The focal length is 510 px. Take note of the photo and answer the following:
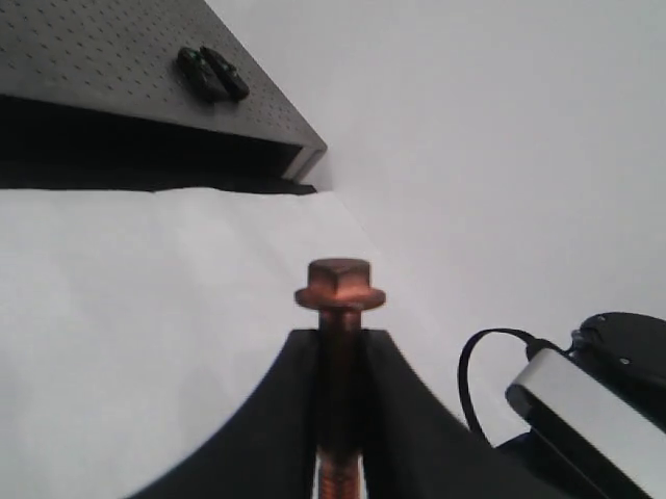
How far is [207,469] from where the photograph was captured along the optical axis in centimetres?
6.6

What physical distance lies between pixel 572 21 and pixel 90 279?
64.7cm

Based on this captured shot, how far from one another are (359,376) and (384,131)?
0.758 m

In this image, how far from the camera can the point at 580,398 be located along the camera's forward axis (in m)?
0.182

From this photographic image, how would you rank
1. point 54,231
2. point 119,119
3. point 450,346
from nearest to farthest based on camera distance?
1. point 54,231
2. point 119,119
3. point 450,346

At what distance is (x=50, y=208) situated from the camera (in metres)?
0.455

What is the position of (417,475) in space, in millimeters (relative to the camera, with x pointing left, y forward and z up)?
(-10, 64, -31)

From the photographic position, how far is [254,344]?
0.500 metres

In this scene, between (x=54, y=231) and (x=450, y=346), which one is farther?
(x=450, y=346)

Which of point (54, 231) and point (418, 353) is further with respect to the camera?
point (418, 353)

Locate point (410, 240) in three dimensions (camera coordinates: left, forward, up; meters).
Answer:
(-0.123, 0.822, -0.021)

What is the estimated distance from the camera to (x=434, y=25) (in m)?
0.777

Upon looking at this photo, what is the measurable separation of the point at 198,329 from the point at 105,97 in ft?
0.863

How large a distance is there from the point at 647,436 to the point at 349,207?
72.8cm

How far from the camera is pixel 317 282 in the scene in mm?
112

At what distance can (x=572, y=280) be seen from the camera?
69.0cm

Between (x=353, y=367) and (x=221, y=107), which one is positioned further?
(x=221, y=107)

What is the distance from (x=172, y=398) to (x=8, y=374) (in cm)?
11.3

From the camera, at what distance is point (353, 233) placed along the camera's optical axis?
0.840 m

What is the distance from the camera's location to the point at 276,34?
947mm

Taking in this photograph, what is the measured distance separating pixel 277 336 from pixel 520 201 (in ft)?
1.319

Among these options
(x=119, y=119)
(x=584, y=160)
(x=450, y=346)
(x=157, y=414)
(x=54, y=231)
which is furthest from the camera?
(x=450, y=346)

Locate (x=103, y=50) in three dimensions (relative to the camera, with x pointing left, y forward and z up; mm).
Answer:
(268, 604, 207)
